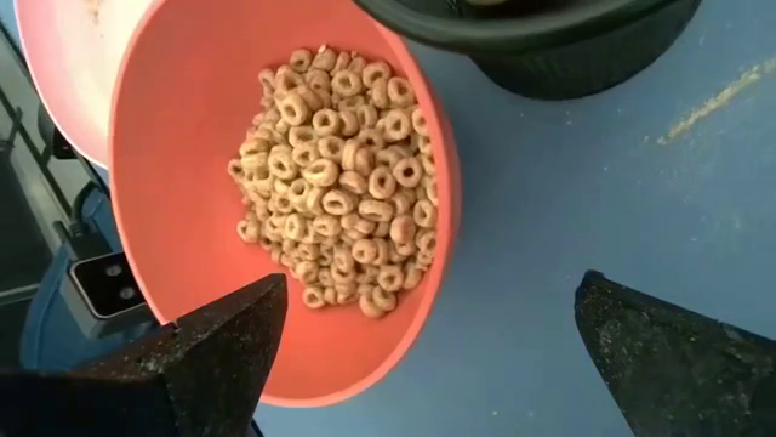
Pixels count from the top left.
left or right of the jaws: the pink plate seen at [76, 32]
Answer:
left
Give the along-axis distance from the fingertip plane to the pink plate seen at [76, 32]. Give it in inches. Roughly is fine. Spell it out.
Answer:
seven inches
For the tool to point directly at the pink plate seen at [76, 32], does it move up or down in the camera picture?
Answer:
up
